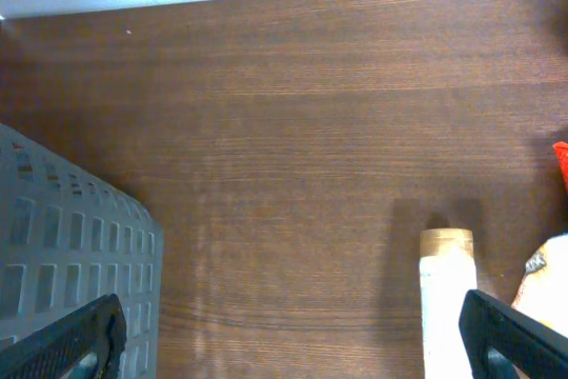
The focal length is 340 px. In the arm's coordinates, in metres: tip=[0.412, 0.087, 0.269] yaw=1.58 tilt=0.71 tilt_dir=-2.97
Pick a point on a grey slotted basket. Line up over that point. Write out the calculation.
Grey slotted basket: at (60, 237)
Spot straight below the gripper: (330, 284)
Error right in the picture: about -0.167 m
Error up in the picture: about 0.032 m
Picture right, in the arm's axes = (cos(yaw), sin(yaw)) = (cos(1.58), sin(1.58)) = (-0.009, 1.000)
Picture up, in the arm's axes = (-sin(yaw), cos(yaw)) = (-1.000, -0.009)
Move = error right * picture right + error up * picture up = -0.167 * (-0.009, 1.000) + 0.032 * (-1.000, -0.009) = (-0.030, -0.167) m
Target = tip + move = (0.412, 0.087) + (-0.030, -0.167) = (0.382, -0.080) m
Length of the move = sqrt((-0.030)^2 + (-0.167)^2) = 0.170 m
Lined up to begin with (within 0.02 m)? 0.170 >= 0.02, so no
